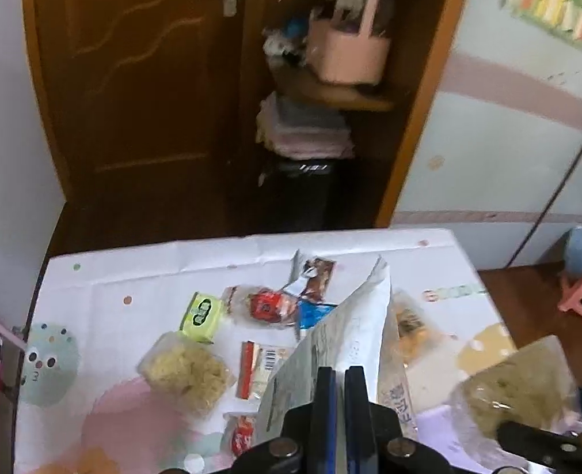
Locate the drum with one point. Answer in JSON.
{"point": null}

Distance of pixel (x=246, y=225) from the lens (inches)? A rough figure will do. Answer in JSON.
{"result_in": 59}

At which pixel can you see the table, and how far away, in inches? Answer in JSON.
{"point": [115, 290], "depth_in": 17}

